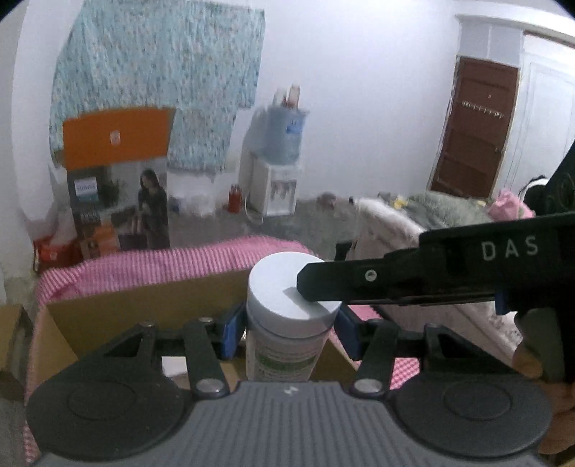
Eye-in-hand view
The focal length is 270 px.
The distance between the lens and the spot at pixel (252,37) is 1.365 meters.
Relative to the camera, the spot at pixel (277,328) sits at a depth of 0.116 meters.
The spot at pixel (241,100) appears at a camera distance of 1.584 meters.
The range from the camera to the spot at pixel (363,418) is 0.048 meters.
The picture puts the spot at pixel (129,49) at a depth of 1.059 meters.
The distance from the camera to the spot at pixel (316,232) exceeds that to the spot at pixel (124,250) by 0.735 meters.
